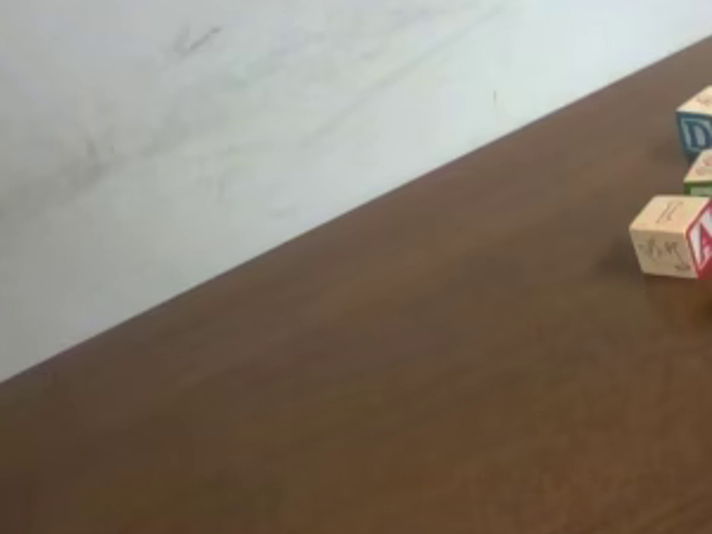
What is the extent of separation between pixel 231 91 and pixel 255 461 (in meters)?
0.296

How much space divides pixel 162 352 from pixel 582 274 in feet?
1.034

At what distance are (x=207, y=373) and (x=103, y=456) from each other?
0.084 metres

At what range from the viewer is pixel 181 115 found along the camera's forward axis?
591mm

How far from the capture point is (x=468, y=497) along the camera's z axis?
0.325 m

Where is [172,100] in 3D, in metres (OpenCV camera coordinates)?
(-0.137, -0.124, 0.586)

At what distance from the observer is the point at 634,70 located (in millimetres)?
614

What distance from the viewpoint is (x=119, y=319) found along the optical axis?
66.1cm

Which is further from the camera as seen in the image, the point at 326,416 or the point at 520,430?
the point at 326,416

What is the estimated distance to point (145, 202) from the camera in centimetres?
61.8

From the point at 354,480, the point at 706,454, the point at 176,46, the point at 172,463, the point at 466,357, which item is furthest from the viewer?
the point at 176,46

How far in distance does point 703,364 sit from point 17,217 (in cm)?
51.1

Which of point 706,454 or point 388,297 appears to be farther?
point 388,297

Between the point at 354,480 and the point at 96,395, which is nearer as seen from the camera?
the point at 354,480

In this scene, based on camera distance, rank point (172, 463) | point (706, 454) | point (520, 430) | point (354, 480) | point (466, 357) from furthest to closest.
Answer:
point (172, 463) > point (466, 357) > point (354, 480) > point (520, 430) > point (706, 454)

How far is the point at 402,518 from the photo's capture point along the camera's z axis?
33.2cm

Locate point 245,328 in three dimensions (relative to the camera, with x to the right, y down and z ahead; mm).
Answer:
(-78, 44, 549)

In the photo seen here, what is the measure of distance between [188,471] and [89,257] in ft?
0.865

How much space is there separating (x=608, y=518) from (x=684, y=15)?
45.8 cm

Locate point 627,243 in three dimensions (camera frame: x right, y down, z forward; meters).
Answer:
(0.152, -0.013, 0.425)

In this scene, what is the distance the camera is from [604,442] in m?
0.317

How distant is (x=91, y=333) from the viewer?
2.177ft

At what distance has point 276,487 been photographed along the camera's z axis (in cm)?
38.8
